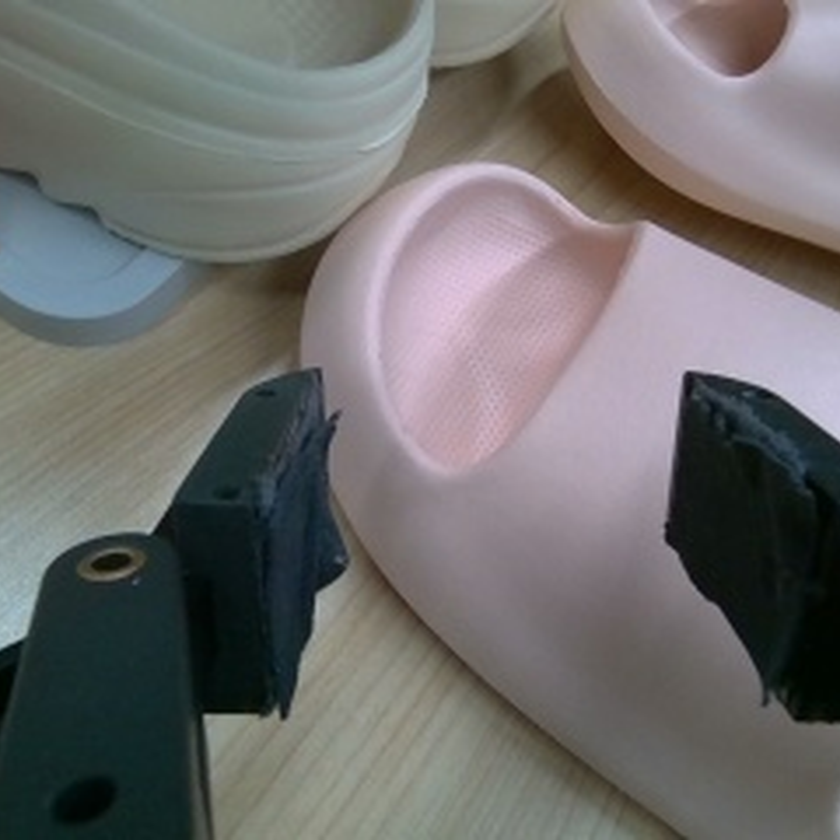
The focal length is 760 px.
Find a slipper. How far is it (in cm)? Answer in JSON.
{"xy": [512, 323], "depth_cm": 19.1}
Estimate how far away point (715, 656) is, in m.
0.137
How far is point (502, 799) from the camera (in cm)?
16.2
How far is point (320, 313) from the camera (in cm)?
16.5
